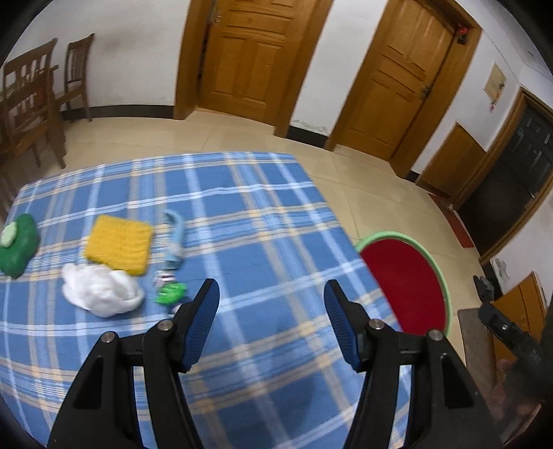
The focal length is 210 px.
Query: I want to know how far the surface at (276, 61) is from the camera. (in centimetres) Number only.
Result: 135.3
Query: Quick one: depth of the surface at (349, 313)? (in centimetres) Number only.
Result: 8.4
Query: Find the depth of the surface at (451, 243). (in centimetres) Number only.
Result: 146.4
Query: Quick check: how far is the surface at (358, 167) from the surface at (451, 243)? (in centimetres) Number only.
Result: 116.2
Query: The surface at (181, 299) from the surface at (276, 61), distance? (in centimetres) Number only.
Result: 186.3
Query: I'd like to know which is nearer the camera: the surface at (167, 211) or the surface at (358, 167).
Result: surface at (167, 211)
Query: What's the distance to the surface at (181, 299) from the camera position? (in centimetres) Number only.
Result: 16.7
